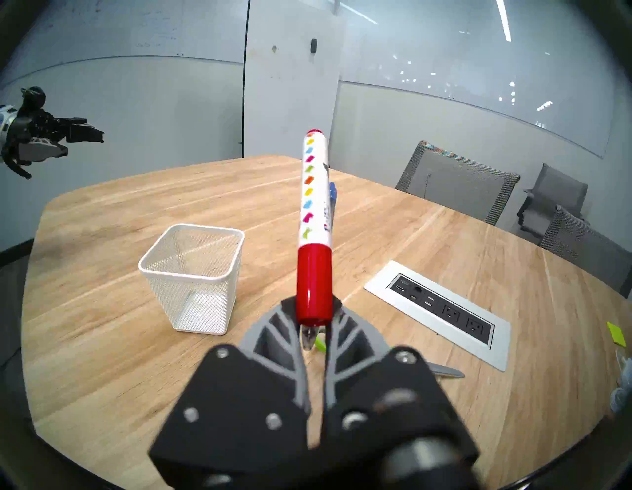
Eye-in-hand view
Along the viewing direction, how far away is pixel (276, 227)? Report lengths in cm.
54.2
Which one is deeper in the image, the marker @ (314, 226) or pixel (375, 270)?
pixel (375, 270)
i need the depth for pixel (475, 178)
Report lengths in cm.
87.2
